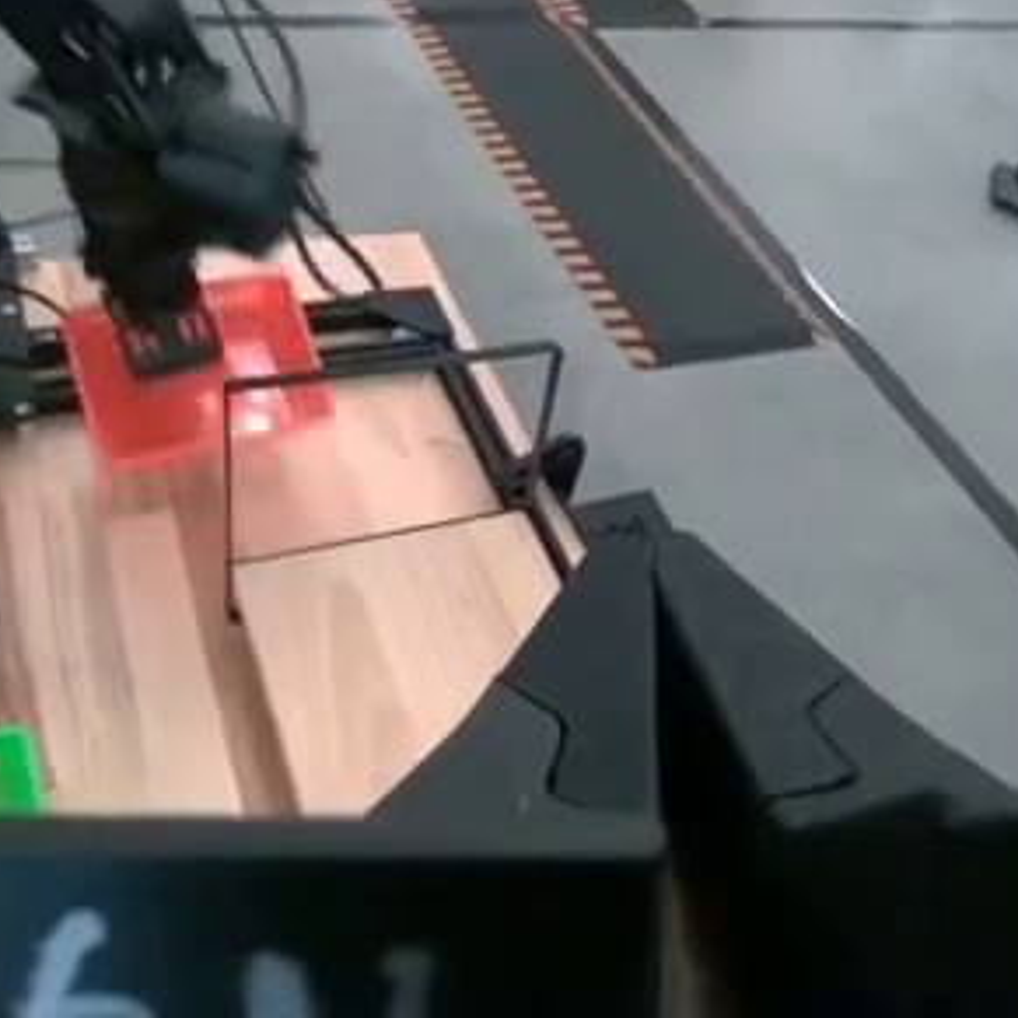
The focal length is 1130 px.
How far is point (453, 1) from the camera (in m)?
3.667
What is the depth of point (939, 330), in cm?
279.2
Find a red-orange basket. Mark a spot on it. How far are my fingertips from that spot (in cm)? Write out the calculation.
Where the fingertips would meet: at (628, 582), depth ≈ 10.9 cm
Red-orange basket: at (159, 428), depth ≈ 72.0 cm
Ahead = object depth - fingertip depth = 72.0 - 10.9 = 61.1 cm
Right of the fingertips ≈ -24.1 cm
Down from the fingertips ≈ 0.6 cm
Total distance = sqrt(ahead^2 + right^2 + down^2) = sqrt(61.1^2 + (-24.1)^2 + 0.6^2) = 65.7 cm
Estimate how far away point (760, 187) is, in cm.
314.0
